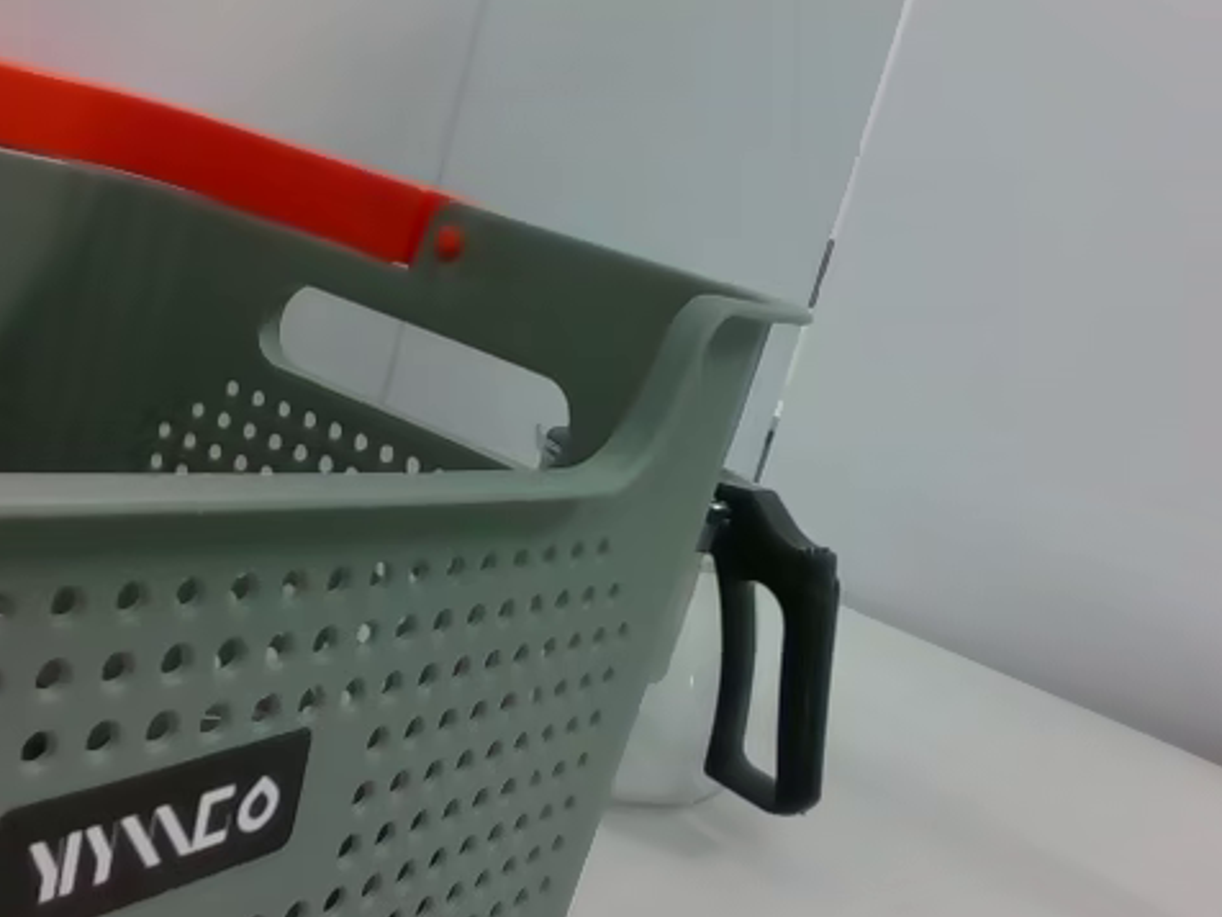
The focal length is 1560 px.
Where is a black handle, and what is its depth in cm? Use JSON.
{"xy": [758, 548], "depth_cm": 53.4}
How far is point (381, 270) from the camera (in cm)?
44.3
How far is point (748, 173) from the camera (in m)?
0.831
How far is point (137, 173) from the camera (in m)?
0.477
